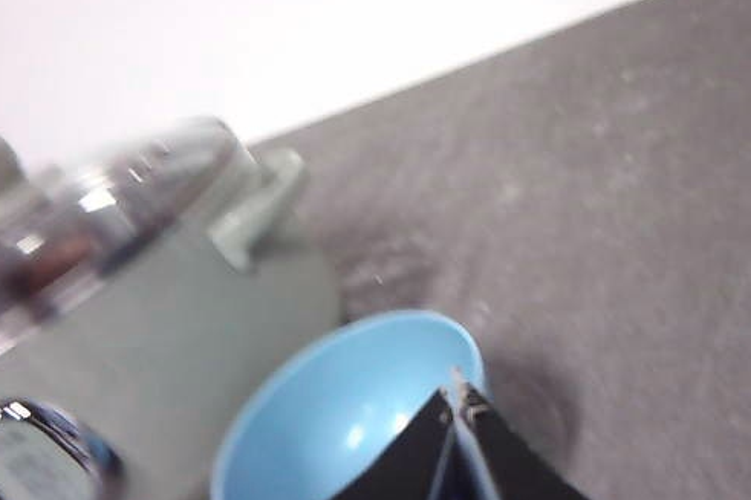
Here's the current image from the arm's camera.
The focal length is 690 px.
Taken left-right from the claw, the steamer at <141, 350> is located 13.5 cm left.
Along the tool axis, the steamer at <141, 350> sits beyond the tool tip by 14.9 cm.
